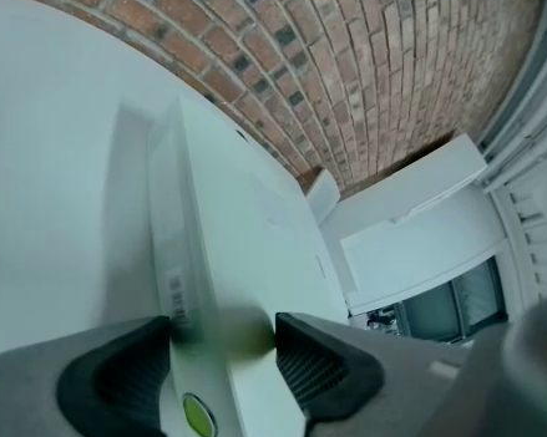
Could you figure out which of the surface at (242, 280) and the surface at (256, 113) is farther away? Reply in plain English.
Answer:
That's the surface at (256, 113).
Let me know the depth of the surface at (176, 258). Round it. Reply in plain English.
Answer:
Its depth is about 9 centimetres.
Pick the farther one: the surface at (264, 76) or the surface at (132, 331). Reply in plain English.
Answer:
Probably the surface at (264, 76).
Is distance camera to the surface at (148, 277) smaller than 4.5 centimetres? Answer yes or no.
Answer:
no
